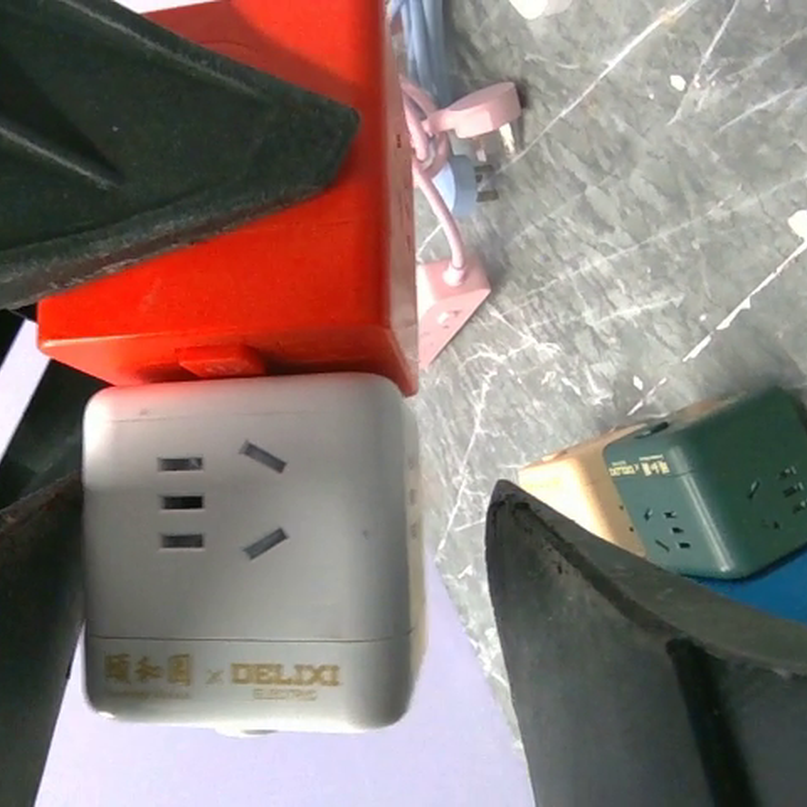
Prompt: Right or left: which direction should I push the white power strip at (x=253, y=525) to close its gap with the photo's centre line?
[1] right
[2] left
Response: [1]

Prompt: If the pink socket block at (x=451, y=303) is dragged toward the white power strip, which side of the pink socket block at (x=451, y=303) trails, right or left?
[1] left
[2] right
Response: [2]

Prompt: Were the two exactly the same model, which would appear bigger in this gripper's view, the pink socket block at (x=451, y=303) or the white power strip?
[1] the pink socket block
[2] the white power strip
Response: [2]

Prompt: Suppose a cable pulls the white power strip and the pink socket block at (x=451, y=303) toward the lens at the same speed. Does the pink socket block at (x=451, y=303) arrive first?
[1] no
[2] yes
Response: [1]

